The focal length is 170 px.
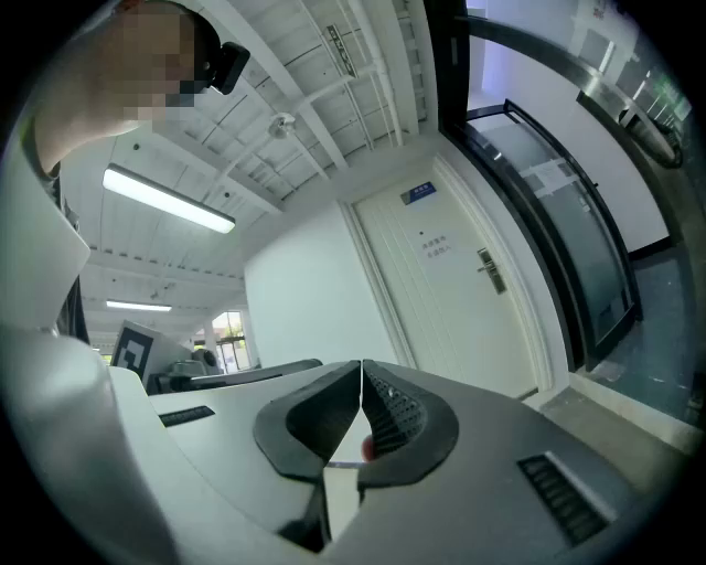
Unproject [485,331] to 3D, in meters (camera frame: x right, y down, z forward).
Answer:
(0.849, 0.342, 0.903)

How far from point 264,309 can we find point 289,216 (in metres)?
0.991

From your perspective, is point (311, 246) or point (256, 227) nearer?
point (311, 246)

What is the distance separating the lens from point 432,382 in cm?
7.5

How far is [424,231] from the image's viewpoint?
1.158 metres

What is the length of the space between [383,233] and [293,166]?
3.763 feet

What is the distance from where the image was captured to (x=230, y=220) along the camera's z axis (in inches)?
48.31

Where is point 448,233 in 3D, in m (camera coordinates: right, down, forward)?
(0.666, -0.333, 1.092)

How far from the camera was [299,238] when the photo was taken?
4.961 ft

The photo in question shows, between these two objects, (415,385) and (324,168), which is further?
(324,168)

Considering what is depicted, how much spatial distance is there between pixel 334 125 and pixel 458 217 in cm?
131.6

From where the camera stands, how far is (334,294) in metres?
1.287

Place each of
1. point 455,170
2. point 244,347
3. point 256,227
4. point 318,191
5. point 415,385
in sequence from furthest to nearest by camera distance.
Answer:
1. point 244,347
2. point 256,227
3. point 318,191
4. point 455,170
5. point 415,385

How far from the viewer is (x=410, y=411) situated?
0.200 ft

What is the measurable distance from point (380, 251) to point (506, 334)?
3.532 feet

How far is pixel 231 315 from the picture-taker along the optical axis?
2630mm

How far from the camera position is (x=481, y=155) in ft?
3.108

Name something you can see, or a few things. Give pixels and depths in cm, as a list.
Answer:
- lock plate [491,270]: 94.2 cm
